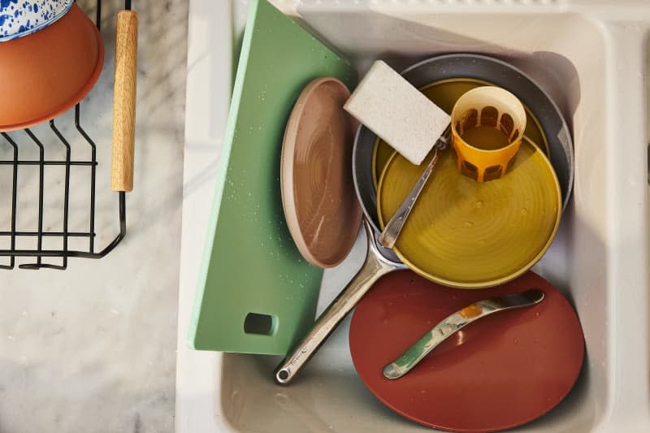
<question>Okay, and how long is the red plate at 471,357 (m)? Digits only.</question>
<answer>0.252</answer>
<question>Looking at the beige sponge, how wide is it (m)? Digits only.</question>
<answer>0.065</answer>
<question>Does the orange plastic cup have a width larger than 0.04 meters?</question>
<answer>yes</answer>
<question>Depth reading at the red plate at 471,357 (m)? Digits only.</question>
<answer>1.074</answer>
